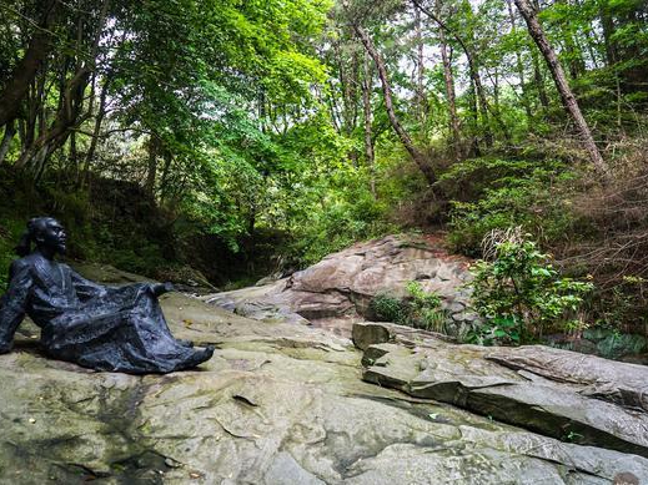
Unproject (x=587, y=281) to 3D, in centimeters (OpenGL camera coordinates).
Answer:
(404, -60, -709)

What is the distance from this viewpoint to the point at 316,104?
12.0 metres

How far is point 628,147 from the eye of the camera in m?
7.04

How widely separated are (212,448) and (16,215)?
854 centimetres

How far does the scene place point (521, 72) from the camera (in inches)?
619

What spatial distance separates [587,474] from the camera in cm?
278

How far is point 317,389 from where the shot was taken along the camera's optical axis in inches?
142

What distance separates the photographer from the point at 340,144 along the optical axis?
1458cm

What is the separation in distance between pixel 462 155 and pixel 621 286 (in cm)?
606

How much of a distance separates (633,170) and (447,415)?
5.24 metres

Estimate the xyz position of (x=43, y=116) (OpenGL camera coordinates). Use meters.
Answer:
(-6.04, 2.71, -9.10)

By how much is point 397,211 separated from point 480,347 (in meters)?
7.27

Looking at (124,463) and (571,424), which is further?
(571,424)

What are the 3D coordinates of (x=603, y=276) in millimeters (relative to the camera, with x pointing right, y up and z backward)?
(4153, -503, -6875)

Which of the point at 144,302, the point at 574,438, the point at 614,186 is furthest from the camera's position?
the point at 614,186

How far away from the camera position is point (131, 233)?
45.0 ft

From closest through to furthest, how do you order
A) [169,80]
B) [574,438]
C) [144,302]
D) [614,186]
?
[574,438] → [144,302] → [614,186] → [169,80]

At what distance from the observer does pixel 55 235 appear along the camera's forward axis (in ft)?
12.7

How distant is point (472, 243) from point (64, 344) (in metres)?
8.01

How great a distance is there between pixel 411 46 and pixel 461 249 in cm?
982

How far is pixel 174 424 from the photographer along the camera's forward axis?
295 cm

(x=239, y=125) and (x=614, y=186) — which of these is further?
(x=239, y=125)
